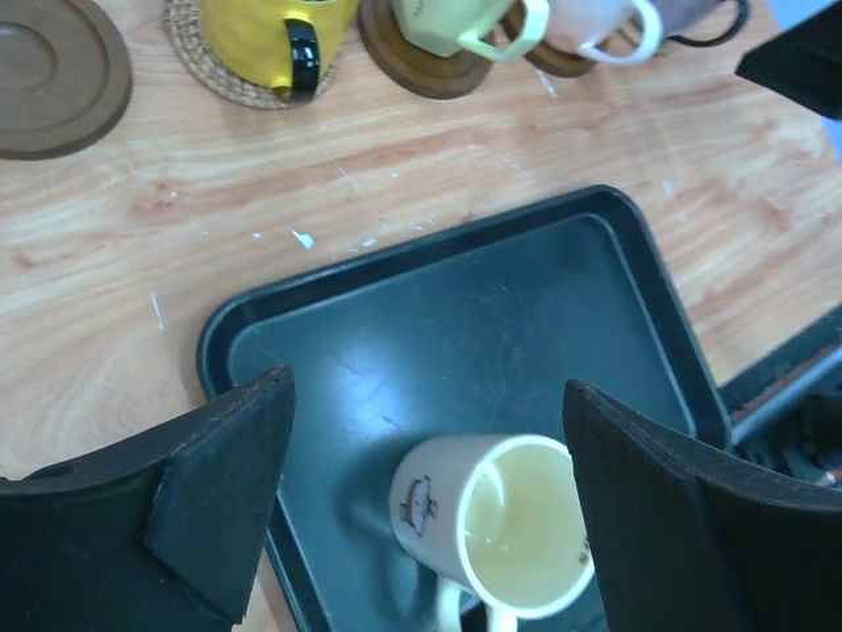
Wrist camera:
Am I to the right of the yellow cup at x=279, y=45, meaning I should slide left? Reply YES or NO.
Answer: YES
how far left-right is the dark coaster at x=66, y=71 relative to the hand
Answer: left: 8 inches
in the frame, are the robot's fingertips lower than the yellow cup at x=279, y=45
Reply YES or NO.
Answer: YES
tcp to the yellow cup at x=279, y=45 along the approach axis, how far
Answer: 8 inches
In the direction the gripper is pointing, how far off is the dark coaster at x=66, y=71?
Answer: 8 inches
